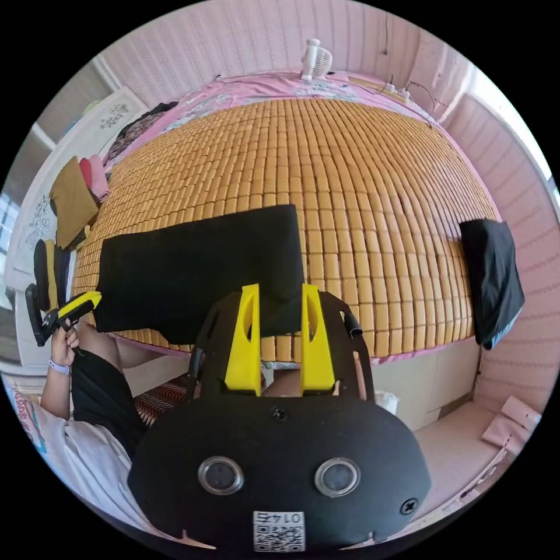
[INFO] straight-line distance the point at [405, 177] to the point at [237, 359] (centimetres): 45.5
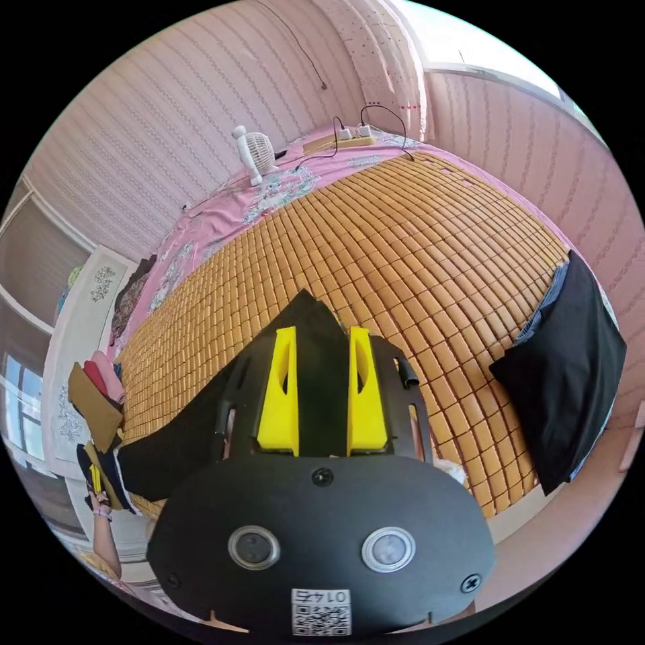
[INFO] straight-line distance the point at [377, 399] to the point at [265, 315] (centimetres): 32.6
